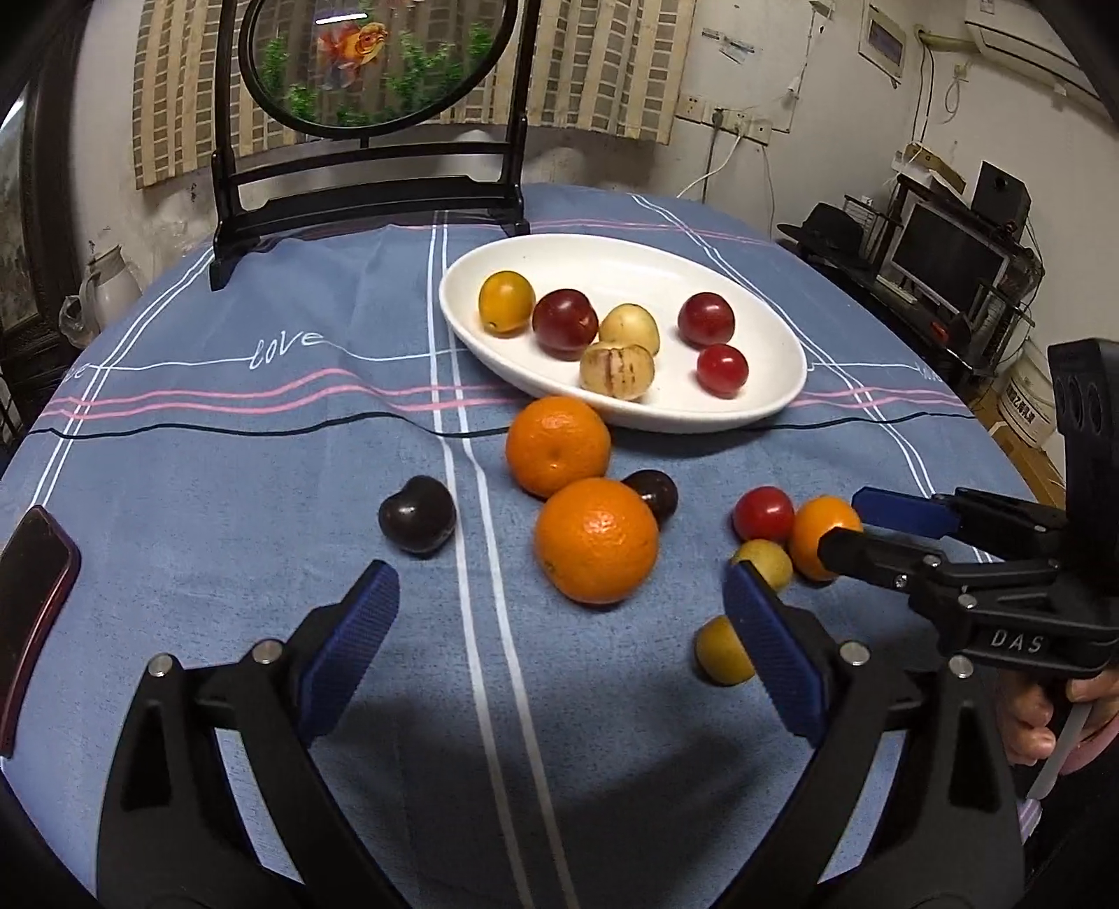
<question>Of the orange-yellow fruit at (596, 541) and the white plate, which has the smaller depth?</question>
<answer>the orange-yellow fruit</answer>
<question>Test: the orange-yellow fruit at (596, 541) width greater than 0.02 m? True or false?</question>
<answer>true</answer>
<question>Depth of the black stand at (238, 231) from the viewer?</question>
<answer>approx. 0.340 m</answer>
